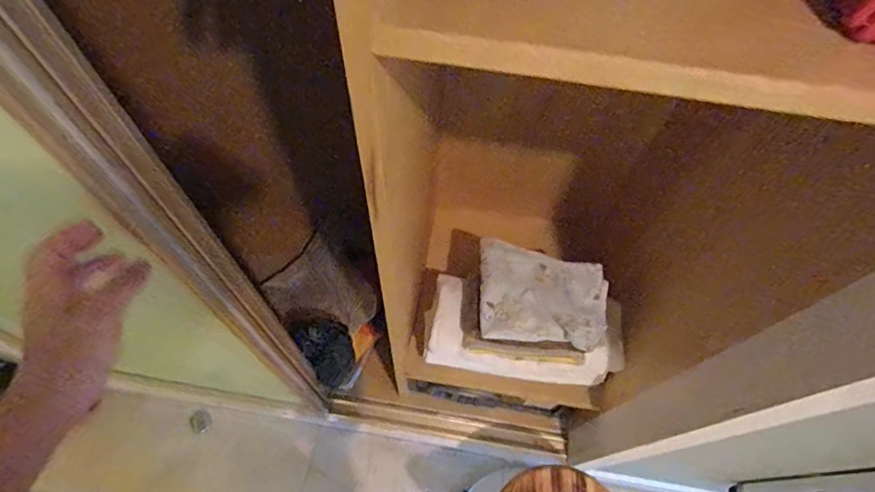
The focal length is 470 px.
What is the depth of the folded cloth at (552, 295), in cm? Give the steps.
Edge pixels: (480, 295), (607, 295)
True span ≈ 23.3 cm
Span in pixels = 607 - 480 = 127 px
Depth = focal length · true span / span in pixels = 470 · 23.3 / 127 = 86.2 cm
